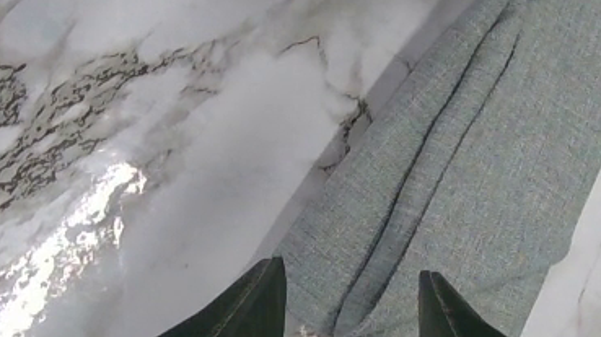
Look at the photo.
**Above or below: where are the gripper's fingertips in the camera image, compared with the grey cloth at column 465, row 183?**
Below

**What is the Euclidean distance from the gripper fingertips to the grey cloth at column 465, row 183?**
Around 0.088 m

